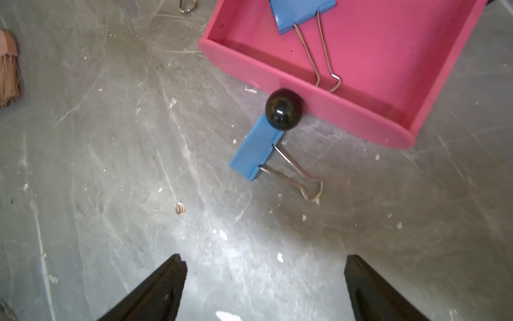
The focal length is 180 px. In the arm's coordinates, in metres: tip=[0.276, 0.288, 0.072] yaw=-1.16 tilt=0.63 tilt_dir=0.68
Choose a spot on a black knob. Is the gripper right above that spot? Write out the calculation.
Black knob: pixel (283, 109)
Where the gripper would land: (277, 233)
Offset right in the picture ~ 0.010 m
Offset up in the picture ~ 0.093 m
Picture right, in the arm's axes = (cos(yaw), sin(yaw)) = (cos(-1.16), sin(-1.16)) = (0.399, -0.917)
Picture up, in the arm's axes = (-sin(yaw), cos(yaw)) = (0.917, 0.399)
Move = offset right * picture right + offset up * picture up = 0.010 * (0.399, -0.917) + 0.093 * (0.917, 0.399) = (0.089, 0.028) m
Target = tip + move = (0.276, 0.288) + (0.089, 0.028) = (0.365, 0.316) m
Distance to move = sqrt(0.089**2 + 0.028**2) = 0.093 m
Lined up (within 0.02 m)? 0.093 >= 0.02, so no
